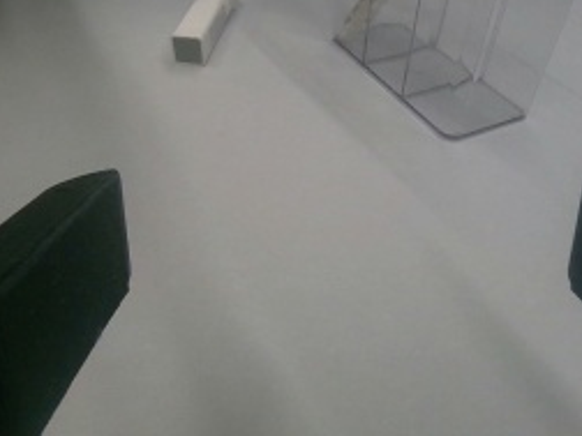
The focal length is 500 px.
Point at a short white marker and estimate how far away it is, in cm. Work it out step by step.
Pixel: (204, 19)
Opposite edges: (189, 9), (223, 29)
Apparent size = √((223 - 189)² + (29 - 9)²) = 39 px
True size ≈ 2.4 cm
Depth = focal length · true size / apparent size = 500 · 2.4 / 39 = 30.8 cm
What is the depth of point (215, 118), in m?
0.27
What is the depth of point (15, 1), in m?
0.37
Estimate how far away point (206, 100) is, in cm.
28.2
